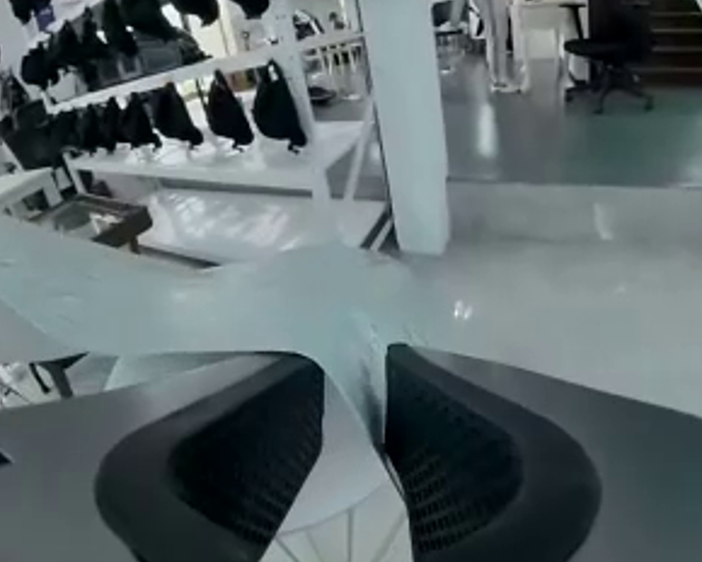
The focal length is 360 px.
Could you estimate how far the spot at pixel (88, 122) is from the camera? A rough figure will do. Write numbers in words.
one hundred forty-three centimetres
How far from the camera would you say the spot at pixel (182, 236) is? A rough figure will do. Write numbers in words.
two hundred one centimetres
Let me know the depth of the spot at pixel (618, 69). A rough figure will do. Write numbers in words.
one hundred ninety-one centimetres
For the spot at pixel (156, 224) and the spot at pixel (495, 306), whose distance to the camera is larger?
the spot at pixel (156, 224)
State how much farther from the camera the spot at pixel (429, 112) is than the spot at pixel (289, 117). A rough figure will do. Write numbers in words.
thirty-nine centimetres
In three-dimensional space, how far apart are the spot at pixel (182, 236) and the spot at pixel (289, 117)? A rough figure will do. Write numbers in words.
one hundred thirty-four centimetres
